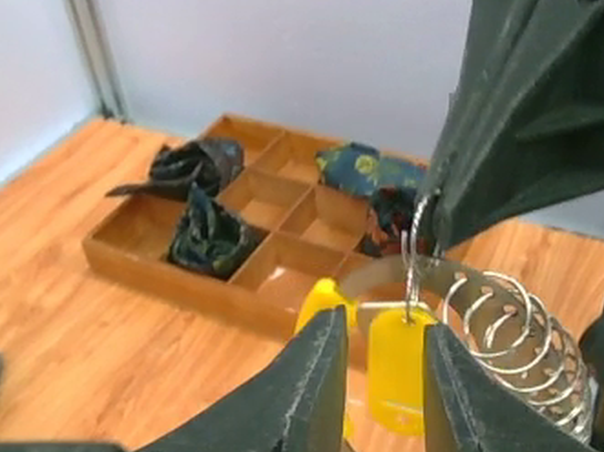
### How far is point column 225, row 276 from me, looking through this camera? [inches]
27.3

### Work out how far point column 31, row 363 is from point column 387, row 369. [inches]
22.6

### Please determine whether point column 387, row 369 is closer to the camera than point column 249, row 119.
yes

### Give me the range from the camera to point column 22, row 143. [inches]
37.8

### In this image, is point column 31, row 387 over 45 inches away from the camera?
no

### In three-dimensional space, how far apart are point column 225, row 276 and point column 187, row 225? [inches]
2.8

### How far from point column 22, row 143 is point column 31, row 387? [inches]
15.9

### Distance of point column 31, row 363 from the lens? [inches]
27.0

